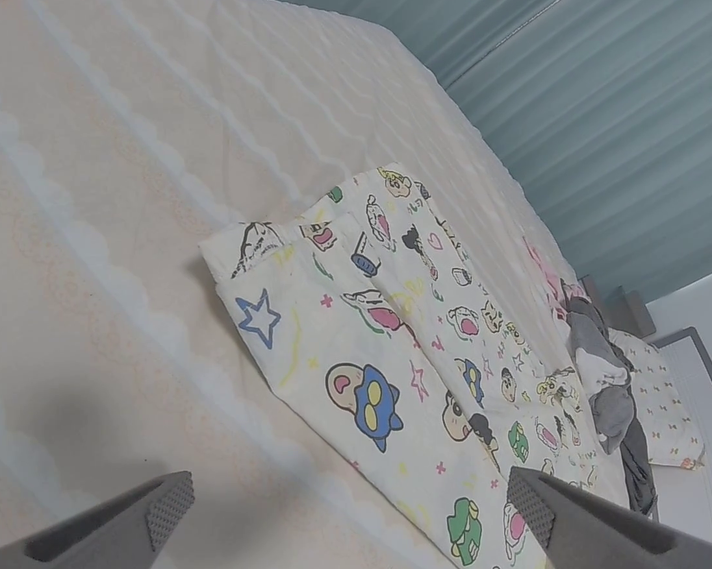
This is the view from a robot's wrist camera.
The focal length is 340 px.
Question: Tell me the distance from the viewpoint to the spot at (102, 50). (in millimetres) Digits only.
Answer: 184

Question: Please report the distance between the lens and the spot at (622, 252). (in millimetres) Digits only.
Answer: 1561

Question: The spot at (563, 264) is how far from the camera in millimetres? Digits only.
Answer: 1201

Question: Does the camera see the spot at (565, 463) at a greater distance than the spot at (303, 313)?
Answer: Yep

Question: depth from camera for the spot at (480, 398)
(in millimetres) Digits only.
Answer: 306

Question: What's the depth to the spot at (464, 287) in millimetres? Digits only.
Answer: 384

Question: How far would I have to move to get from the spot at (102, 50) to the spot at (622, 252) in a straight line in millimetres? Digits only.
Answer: 2140

